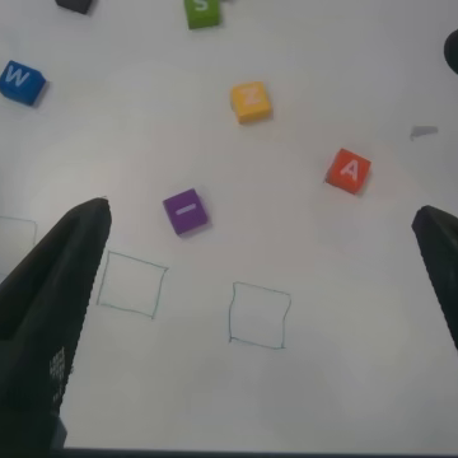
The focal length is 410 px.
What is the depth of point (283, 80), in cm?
39.5
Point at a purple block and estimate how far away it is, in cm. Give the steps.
Pixel: (183, 205)
Endpoints: (169, 218), (202, 204)
Size in the image = sqrt((202 - 169)**2 + (218 - 204)**2) = 36 px
Actual size ~ 3.0 cm
Depth = focal length * actual size / size in the image = 410 * 3.0 / 36 = 34.2 cm
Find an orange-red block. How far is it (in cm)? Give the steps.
Pixel: (350, 167)
Endpoints: (341, 187), (356, 155)
Size in the image = sqrt((356 - 341)**2 + (187 - 155)**2) = 35 px
Actual size ~ 3.2 cm
Depth = focal length * actual size / size in the image = 410 * 3.2 / 35 = 37.5 cm
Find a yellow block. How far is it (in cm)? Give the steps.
Pixel: (248, 94)
Endpoints: (246, 84), (255, 120)
Size in the image = sqrt((255 - 246)**2 + (120 - 84)**2) = 37 px
Actual size ~ 3.3 cm
Depth = focal length * actual size / size in the image = 410 * 3.3 / 37 = 36.6 cm
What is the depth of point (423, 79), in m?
0.40
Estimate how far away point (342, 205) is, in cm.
37.5
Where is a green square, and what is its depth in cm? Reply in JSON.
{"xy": [205, 19], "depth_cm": 38.9}
